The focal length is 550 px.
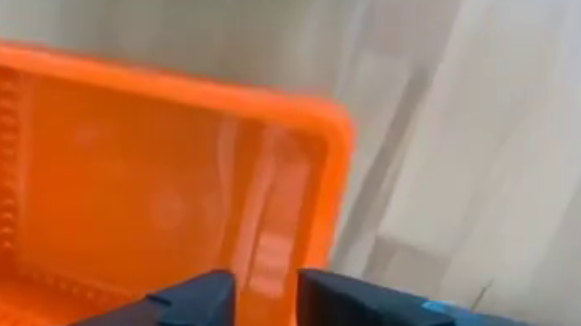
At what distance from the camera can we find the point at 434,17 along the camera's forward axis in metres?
0.33

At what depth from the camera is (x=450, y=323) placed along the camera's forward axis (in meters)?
0.07

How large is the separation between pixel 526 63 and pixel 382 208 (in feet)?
0.38

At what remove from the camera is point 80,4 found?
37.6 cm

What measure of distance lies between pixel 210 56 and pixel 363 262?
17.1cm

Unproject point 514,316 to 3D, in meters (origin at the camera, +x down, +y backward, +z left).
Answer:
(0.097, -0.357, -0.139)

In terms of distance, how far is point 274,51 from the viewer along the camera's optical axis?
0.35 metres

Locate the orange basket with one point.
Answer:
[95, 200]

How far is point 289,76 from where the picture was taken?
35.5 cm

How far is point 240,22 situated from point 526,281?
0.782 ft

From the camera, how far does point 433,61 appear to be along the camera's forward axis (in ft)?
1.10

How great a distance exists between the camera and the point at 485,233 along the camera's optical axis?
34.9 centimetres

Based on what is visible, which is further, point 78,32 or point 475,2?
point 78,32

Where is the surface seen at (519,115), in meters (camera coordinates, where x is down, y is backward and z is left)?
(-0.026, -0.331, -0.127)

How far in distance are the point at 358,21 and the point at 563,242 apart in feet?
0.58

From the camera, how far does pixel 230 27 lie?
1.170 feet
